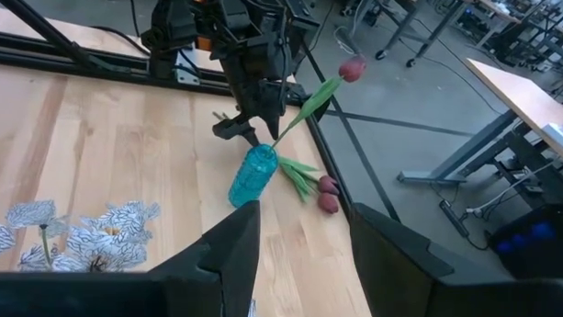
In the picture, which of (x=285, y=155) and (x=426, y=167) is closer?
(x=285, y=155)

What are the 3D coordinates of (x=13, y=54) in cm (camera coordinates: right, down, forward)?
(-50.4, -19.5, 54.7)

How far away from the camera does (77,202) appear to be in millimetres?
438

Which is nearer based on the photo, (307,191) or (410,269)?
(410,269)

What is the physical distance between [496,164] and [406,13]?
2.121 m

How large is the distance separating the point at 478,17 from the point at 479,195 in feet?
16.776

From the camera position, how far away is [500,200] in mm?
2418

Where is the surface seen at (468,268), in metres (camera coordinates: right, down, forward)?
(0.039, 0.023, 0.061)

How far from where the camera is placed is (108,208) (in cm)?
45.1

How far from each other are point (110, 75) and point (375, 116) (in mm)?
2463

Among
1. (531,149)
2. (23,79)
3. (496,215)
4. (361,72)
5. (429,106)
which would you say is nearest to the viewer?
(361,72)

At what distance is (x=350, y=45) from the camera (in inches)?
142.78

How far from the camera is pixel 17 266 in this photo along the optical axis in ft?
1.176

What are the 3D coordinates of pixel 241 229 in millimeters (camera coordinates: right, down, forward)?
(-11, 19, 78)

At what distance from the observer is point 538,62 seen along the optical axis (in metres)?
5.449

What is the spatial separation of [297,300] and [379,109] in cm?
265.2

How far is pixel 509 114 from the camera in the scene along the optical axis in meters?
1.877

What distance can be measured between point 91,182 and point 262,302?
12.97 inches

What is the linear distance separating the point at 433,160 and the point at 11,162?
280.8cm

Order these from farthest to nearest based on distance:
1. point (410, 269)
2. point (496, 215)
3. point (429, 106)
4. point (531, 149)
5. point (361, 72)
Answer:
point (429, 106), point (496, 215), point (531, 149), point (361, 72), point (410, 269)

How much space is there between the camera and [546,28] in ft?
16.945

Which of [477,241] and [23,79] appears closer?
[23,79]

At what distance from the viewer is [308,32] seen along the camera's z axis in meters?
2.292
